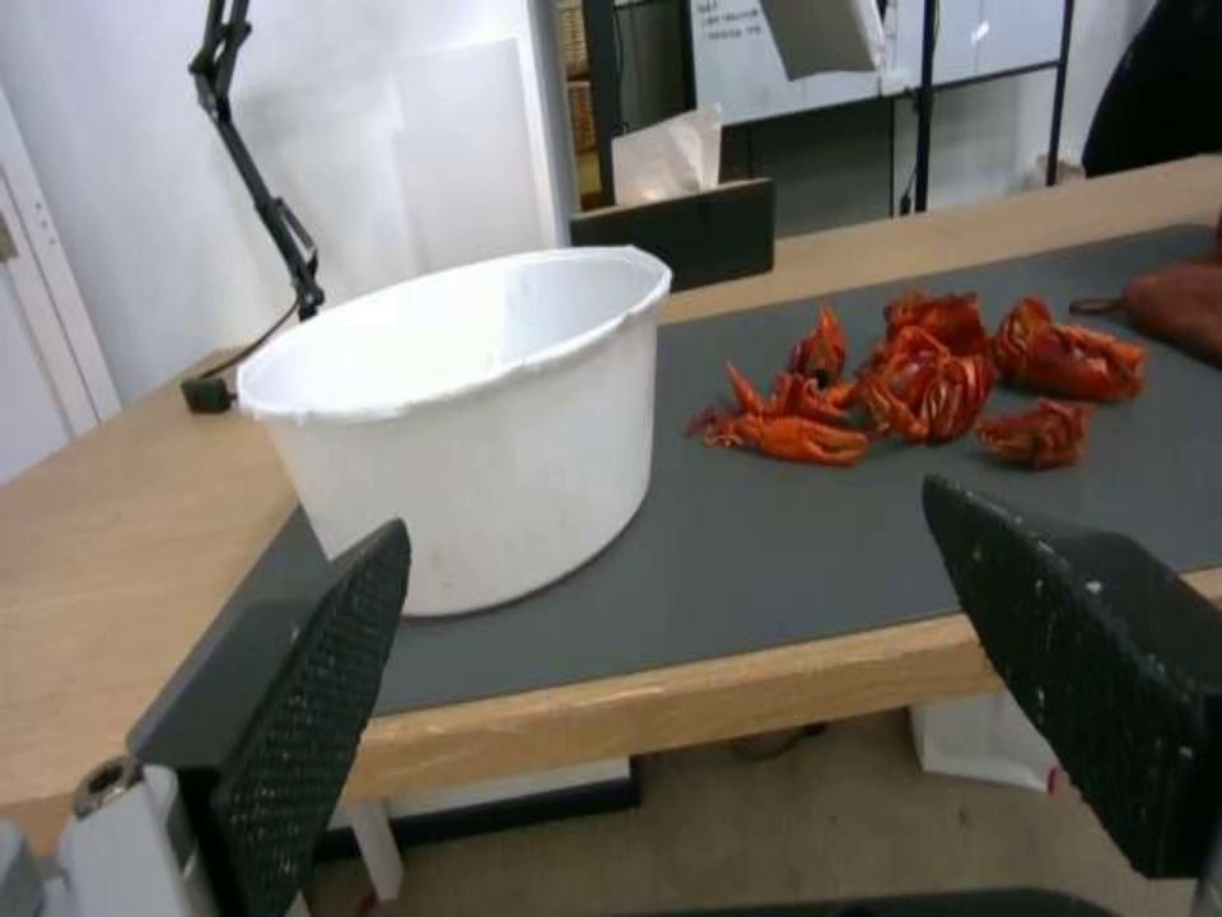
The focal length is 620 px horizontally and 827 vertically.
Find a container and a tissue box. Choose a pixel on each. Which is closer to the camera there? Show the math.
Container: pixel (469, 403), depth ~ 26.9 cm
Tissue box: pixel (714, 237), depth ~ 71.6 cm
Depths: 26.9 < 71.6
Answer: container
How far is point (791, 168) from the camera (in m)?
2.42
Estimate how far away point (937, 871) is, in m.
1.05
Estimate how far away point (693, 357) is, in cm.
50.8
